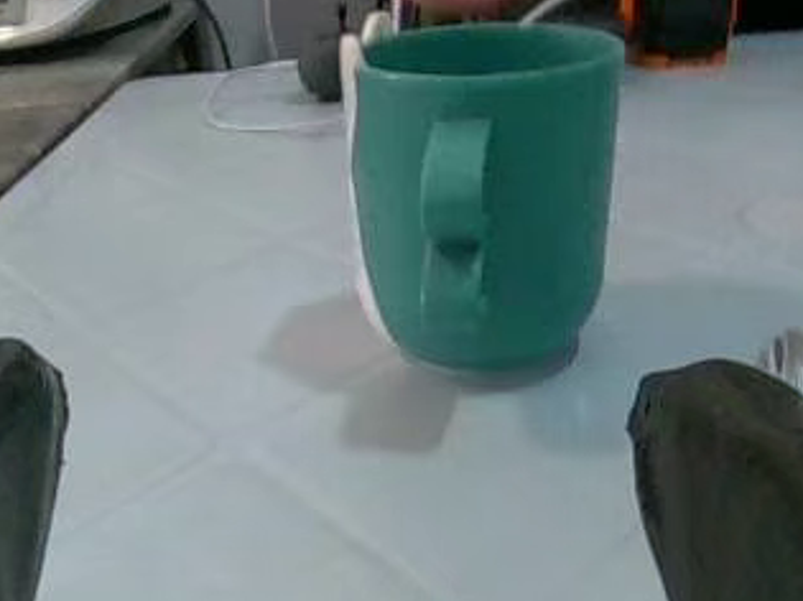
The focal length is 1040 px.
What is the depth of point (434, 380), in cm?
31.8
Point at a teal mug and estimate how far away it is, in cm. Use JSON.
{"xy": [483, 169], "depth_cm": 25.1}
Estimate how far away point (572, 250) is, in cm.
28.4
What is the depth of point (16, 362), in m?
0.093
